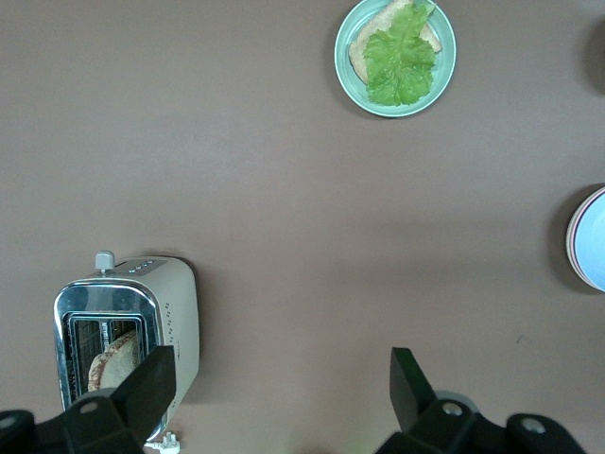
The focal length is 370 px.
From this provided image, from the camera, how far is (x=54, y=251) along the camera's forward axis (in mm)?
678

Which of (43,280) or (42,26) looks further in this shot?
(43,280)

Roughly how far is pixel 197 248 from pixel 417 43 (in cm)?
50.9

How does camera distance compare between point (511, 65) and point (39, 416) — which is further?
point (39, 416)

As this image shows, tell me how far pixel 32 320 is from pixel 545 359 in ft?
3.23

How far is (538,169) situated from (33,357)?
1008 mm

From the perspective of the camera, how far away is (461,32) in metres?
0.61

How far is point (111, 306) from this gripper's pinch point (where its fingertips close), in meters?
0.43

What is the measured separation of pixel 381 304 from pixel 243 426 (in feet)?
1.21

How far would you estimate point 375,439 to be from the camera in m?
0.72

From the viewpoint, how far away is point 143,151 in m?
0.65

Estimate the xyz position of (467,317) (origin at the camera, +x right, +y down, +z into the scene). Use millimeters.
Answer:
(303, 161, 682)

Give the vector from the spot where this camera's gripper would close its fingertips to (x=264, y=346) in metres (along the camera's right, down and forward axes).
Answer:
(-0.068, 0.158, 0.534)

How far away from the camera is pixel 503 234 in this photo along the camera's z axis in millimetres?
659

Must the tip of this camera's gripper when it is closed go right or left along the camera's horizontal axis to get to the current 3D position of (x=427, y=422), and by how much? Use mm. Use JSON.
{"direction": "right", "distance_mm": 45}

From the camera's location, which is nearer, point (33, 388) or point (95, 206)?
point (95, 206)

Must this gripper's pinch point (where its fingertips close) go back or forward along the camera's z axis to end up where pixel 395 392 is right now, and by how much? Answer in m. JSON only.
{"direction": "back", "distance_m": 0.023}

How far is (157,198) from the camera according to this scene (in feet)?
2.17

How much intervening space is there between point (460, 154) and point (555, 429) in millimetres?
612

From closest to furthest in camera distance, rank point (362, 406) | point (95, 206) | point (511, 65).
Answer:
point (511, 65) → point (95, 206) → point (362, 406)

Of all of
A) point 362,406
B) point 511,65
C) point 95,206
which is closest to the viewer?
point 511,65

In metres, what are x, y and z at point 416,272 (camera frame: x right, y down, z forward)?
(0.203, 0.077, 0.671)

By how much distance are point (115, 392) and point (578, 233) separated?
0.74 meters

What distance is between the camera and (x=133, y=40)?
2.041 feet

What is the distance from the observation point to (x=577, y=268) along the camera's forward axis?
0.64 meters

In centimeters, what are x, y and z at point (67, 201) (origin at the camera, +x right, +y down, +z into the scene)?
(-43.5, -5.3, 66.4)

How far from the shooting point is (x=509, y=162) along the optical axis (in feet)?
2.10
